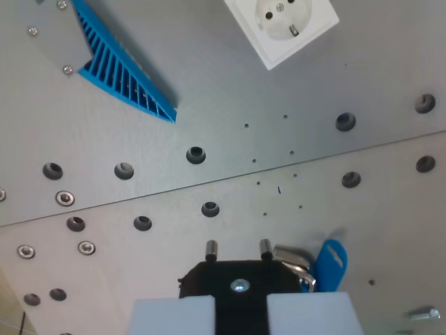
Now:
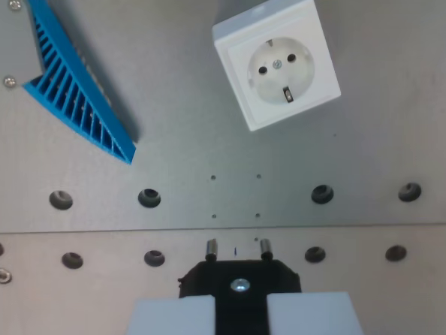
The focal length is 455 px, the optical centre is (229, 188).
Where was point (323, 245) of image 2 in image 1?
[357, 170]
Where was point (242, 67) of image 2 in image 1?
[250, 14]
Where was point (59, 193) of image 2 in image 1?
[121, 165]
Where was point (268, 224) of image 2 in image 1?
[303, 160]
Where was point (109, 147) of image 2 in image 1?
[155, 111]
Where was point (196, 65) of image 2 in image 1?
[213, 28]
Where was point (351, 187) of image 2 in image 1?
[370, 110]
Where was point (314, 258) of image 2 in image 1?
[351, 184]
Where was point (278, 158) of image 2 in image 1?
[300, 96]
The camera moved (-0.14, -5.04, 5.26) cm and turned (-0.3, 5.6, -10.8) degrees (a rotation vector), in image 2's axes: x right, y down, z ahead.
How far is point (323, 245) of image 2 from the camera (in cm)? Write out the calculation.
Same point in image 1: (357, 170)
Lens distortion: small
With the camera's turn undone = (357, 170) rotated by (0.3, -5.6, 10.8) degrees = (312, 188)
Parallax in y = 188 - 245 = -57 px
Pixels from centre = 188 - 188 = 0 px
Depth = (focal length * move down - pixels from centre * move ahead) / parallax = (455 * (-5.04) - 0 * 5.26) / (-57) = (-2293.2 - 0) / (-57) = -2293.2 / (-57) = 40.2 cm
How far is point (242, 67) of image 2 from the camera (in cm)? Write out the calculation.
Same point in image 1: (250, 14)
Lens distortion: small
With the camera's turn undone = (250, 14) rotated by (0.3, -5.6, 10.8) degrees = (238, 15)
Parallax in y = 15 - 67 = -52 px
Pixels from centre = 15 - 188 = -173 px
Depth = (focal length * move down - pixels from centre * move ahead) / parallax = (455 * (-5.04) - (-173) * 5.26) / (-52) = (-2293.2 - (-909.98)) / (-52) = -1383.22 / (-52) = 26.6 cm
